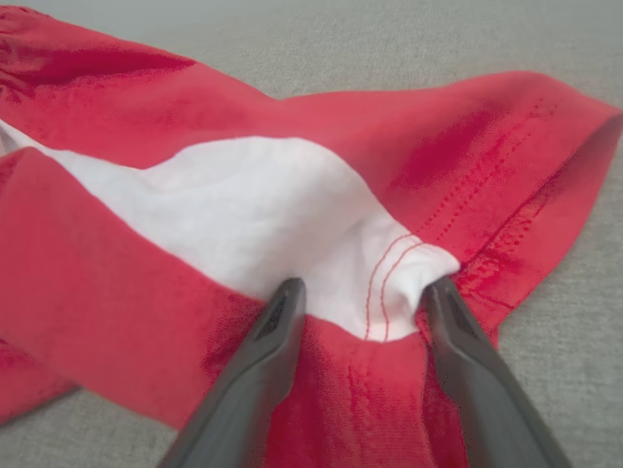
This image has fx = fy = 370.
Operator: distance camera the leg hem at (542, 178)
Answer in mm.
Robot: 101 millimeters
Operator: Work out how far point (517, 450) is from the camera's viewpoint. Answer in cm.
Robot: 5.6 centimeters
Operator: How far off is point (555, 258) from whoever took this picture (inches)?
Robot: 3.7 inches
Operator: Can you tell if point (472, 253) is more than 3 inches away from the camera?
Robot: Yes
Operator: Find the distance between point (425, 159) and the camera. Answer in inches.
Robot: 4.3 inches
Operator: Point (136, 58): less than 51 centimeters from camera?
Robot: Yes
